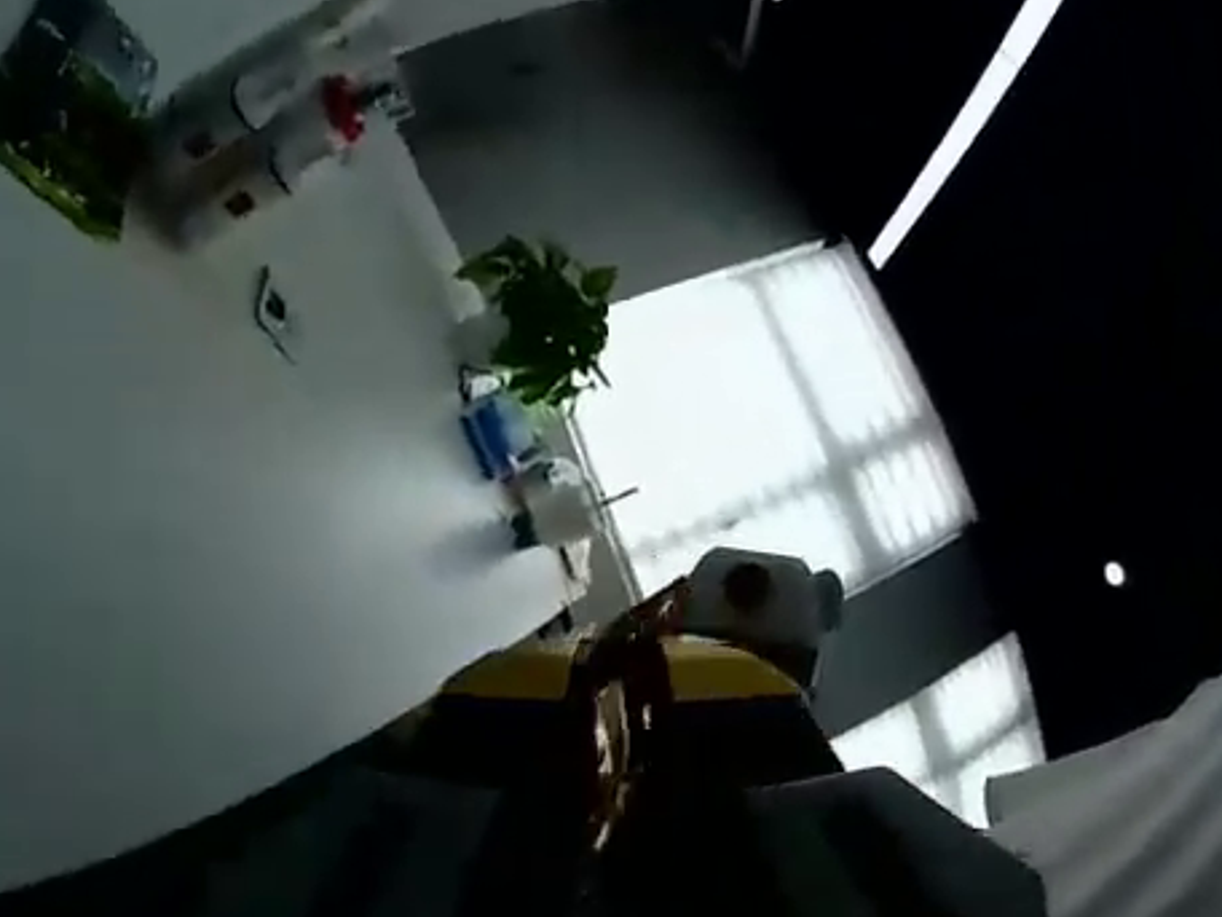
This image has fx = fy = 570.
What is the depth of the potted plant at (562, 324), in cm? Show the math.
Physical span: about 27.3 cm
Opposite edges: (482, 318), (608, 329)
Span in the image = sqrt((608 - 482)^2 + (329 - 318)^2) = 126 px
Distance from the camera = focal length * physical span / span in the image = 570 * 27.3 / 126 = 123.5 cm
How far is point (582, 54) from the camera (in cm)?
304.1
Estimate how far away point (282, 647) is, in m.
0.238
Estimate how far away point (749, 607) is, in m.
0.244
